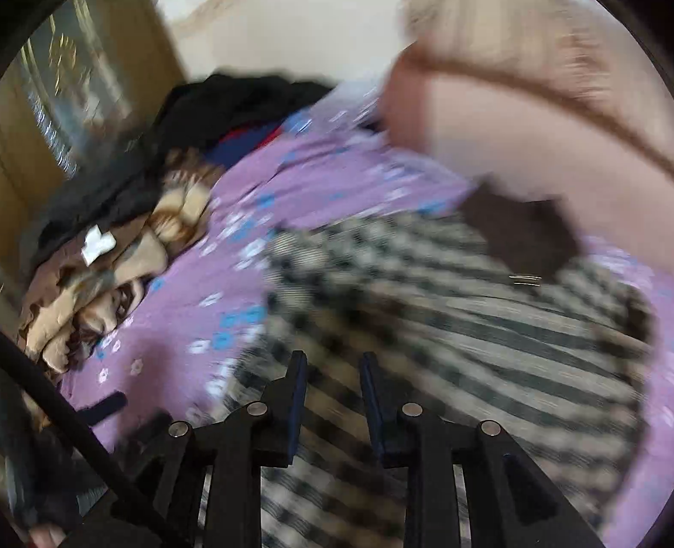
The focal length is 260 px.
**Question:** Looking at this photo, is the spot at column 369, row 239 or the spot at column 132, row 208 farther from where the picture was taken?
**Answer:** spot at column 132, row 208

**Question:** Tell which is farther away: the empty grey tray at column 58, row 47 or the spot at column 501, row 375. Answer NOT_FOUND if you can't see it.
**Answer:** NOT_FOUND

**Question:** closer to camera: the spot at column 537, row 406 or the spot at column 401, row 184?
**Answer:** spot at column 537, row 406

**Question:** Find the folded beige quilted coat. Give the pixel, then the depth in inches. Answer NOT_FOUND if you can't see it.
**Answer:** NOT_FOUND

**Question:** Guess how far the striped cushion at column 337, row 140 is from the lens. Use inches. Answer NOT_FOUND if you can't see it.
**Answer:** NOT_FOUND

